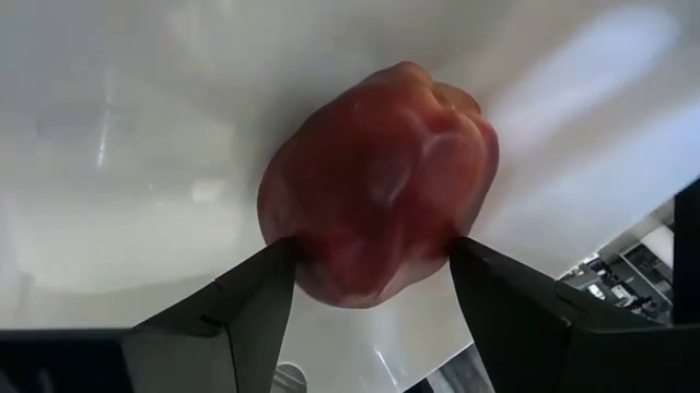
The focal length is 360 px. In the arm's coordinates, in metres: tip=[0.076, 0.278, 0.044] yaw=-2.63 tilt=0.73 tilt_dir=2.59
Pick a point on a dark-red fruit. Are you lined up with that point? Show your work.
Dark-red fruit: pixel (376, 187)
Going straight down, the gripper lands at: (381, 257)
Offset right in the image ≈ 0.002 m
Offset up in the image ≈ 0.023 m
Image right, in the arm's axes = (cos(yaw), sin(yaw)) = (cos(-2.63), sin(-2.63)) = (-0.872, -0.490)
Image up, in the arm's axes = (-sin(yaw), cos(yaw)) = (0.490, -0.872)
Move = offset right · image right + offset up · image up = 0.002 · (-0.872, -0.490) + 0.023 · (0.490, -0.872) = (0.010, -0.021) m
Target = tip + move = (0.076, 0.278) + (0.010, -0.021) = (0.086, 0.257) m
Distance to move = √(0.010² + (-0.021)²) = 0.023 m
Lined up (within 0.02 m)? 0.023 ≥ 0.02, so no
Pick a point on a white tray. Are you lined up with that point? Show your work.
White tray: pixel (130, 142)
Going straight down, the gripper lands at: (381, 257)
Offset right in the image ≈ -0.056 m
Offset up in the image ≈ 0.028 m
Image right, in the arm's axes = (cos(yaw), sin(yaw)) = (cos(-2.63), sin(-2.63)) = (-0.872, -0.490)
Image up, in the arm's axes = (-sin(yaw), cos(yaw)) = (0.490, -0.872)
Move = offset right · image right + offset up · image up = -0.056 · (-0.872, -0.490) + 0.028 · (0.490, -0.872) = (0.063, 0.003) m
Target = tip + move = (0.076, 0.278) + (0.063, 0.003) = (0.139, 0.281) m
Distance to move = √(0.063² + 0.003²) = 0.063 m
Lined up (within 0.02 m)? 0.063 ≥ 0.02, so no
